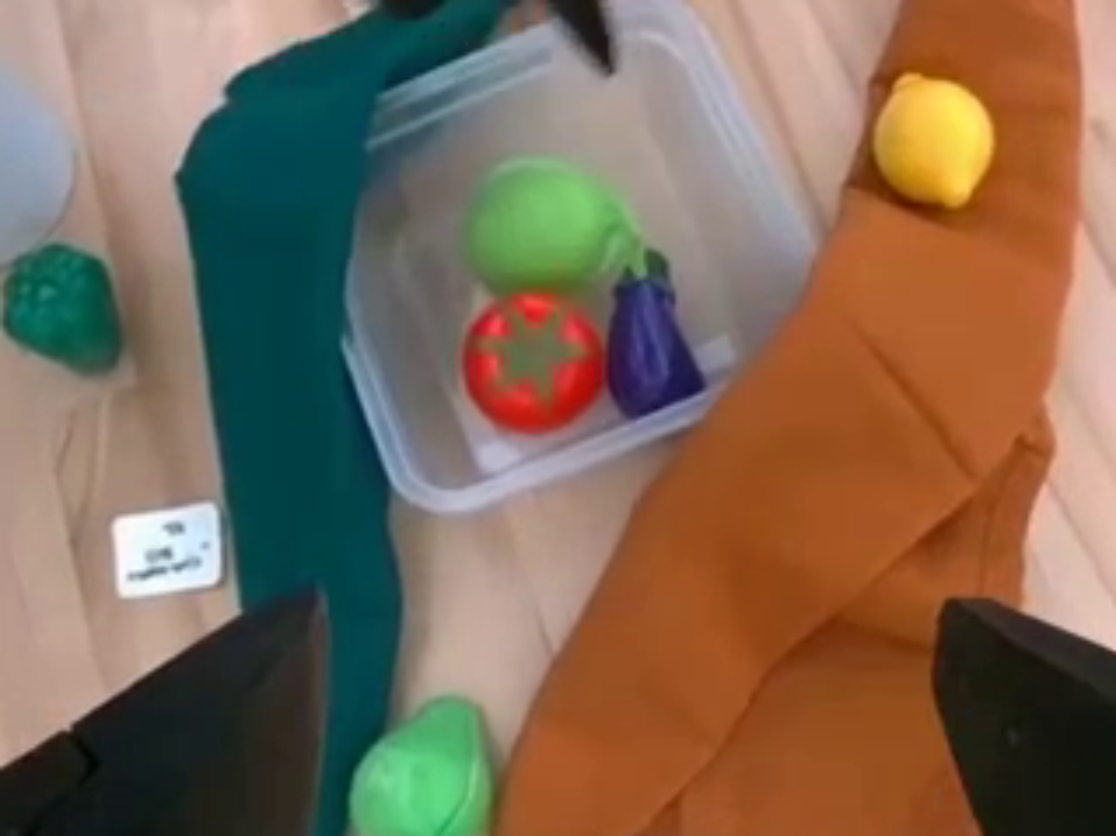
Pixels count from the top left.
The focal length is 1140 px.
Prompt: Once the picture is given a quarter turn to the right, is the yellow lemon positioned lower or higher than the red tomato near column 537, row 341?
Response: lower

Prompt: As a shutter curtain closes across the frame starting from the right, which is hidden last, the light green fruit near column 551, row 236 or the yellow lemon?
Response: the light green fruit

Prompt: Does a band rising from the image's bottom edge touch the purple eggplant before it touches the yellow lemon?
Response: yes

